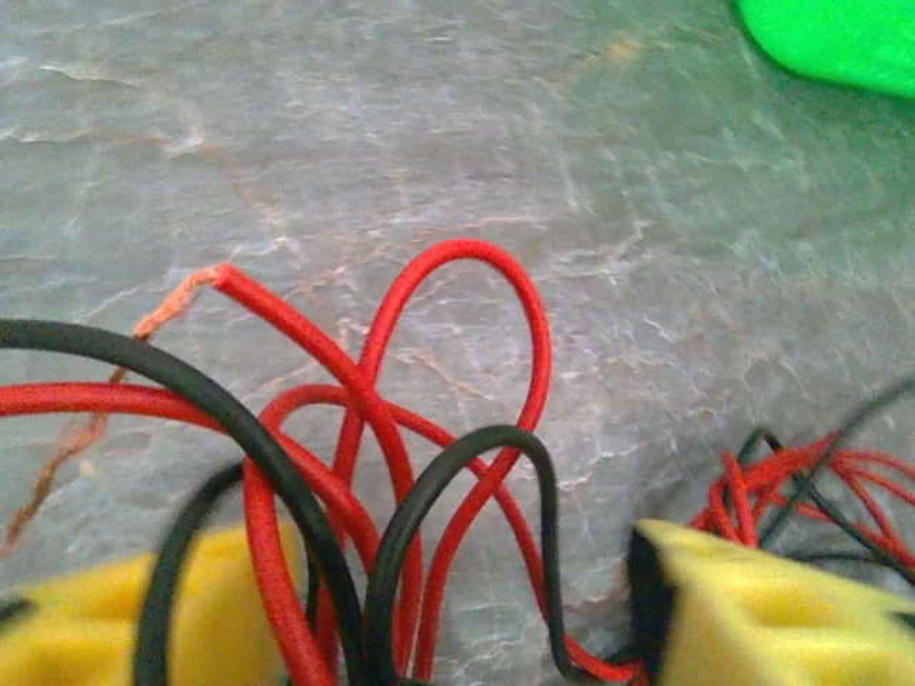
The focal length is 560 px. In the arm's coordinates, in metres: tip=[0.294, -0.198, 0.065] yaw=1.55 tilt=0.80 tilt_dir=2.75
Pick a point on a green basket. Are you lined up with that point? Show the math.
Green basket: at (847, 42)
Where the gripper would land if lowered vertically: (388, 537)
Error right in the image ≈ 0.159 m
Error up in the image ≈ 0.168 m
Image right, in the arm's axes = (cos(yaw), sin(yaw)) = (cos(1.55), sin(1.55)) = (0.021, 1.000)
Image up, in the arm's axes = (-sin(yaw), cos(yaw)) = (-1.000, 0.021)
Move = error right · image right + error up · image up = 0.159 · (0.021, 1.000) + 0.168 · (-1.000, 0.021) = (-0.165, 0.163) m
Target = tip + move = (0.294, -0.198) + (-0.165, 0.163) = (0.129, -0.035) m
Distance to move = √((-0.165)² + 0.163²) = 0.232 m
Lined up (within 0.02 m)? 0.232 ≥ 0.02, so no
